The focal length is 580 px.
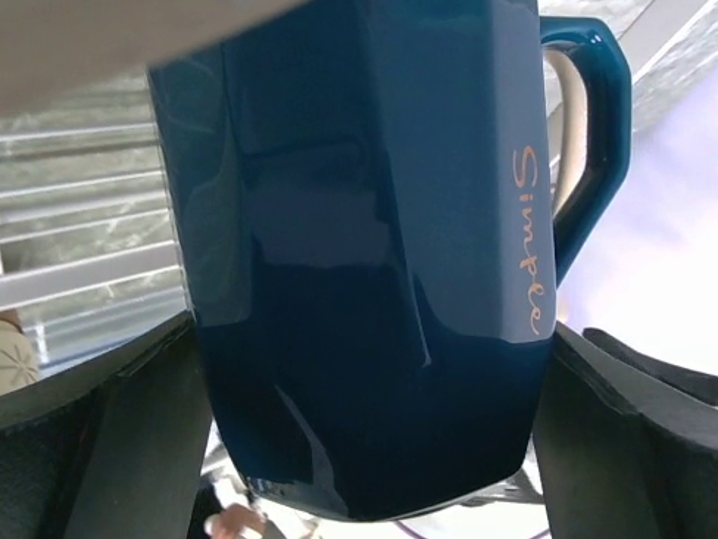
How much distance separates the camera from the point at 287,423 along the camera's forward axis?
10.7 cm

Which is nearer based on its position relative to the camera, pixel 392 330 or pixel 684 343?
pixel 392 330

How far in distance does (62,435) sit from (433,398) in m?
0.056

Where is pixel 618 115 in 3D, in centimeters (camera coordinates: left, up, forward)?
(-6.3, 3.8, 13.5)

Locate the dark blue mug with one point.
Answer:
(374, 256)

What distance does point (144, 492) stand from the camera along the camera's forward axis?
0.332ft

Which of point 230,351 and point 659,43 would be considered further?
point 659,43

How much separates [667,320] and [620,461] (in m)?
0.784

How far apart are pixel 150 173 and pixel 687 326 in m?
0.716

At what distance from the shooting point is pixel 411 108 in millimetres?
90

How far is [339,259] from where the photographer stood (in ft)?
0.313

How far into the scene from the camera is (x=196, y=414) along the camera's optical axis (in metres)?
0.124

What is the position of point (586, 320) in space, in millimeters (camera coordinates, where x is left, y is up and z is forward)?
(-351, -78, 869)

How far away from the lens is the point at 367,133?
9.0cm

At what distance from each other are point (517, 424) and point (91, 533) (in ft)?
0.239

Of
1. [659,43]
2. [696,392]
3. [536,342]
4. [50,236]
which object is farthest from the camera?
[659,43]

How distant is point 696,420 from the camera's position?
0.245 ft

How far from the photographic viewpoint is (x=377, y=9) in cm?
8.6
